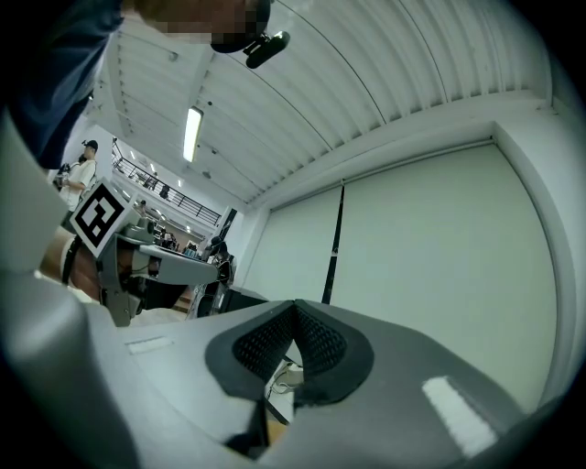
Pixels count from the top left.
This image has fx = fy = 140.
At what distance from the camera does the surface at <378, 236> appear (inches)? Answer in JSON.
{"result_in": 43}

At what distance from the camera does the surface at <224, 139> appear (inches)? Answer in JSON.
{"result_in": 72}

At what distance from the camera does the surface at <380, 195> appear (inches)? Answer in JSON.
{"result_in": 48}

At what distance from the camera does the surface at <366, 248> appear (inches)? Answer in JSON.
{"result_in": 44}

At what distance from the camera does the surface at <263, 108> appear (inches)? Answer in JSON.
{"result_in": 50}

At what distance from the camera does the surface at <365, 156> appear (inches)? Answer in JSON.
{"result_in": 50}

